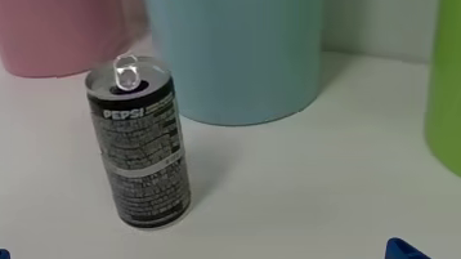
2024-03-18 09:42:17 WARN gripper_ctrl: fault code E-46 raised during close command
Prompt: please estimate depth for the can at (141, 143)
Give it in cm.
Response: 29.9 cm

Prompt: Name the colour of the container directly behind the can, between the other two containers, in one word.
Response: Blue

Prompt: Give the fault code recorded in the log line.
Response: Fault code E-46

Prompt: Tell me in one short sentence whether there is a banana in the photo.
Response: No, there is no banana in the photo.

Prompt: What width must the gripper clear to close on the can at (141, 143) in cm?
Response: 5.1 cm

Prompt: Actual length of the can at (141, 143), please. Give it in cm.
Response: 11.4 cm

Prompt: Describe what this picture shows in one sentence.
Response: An opened, mostly black drink can stands on a white surface in front of pink, light blue and green containers.

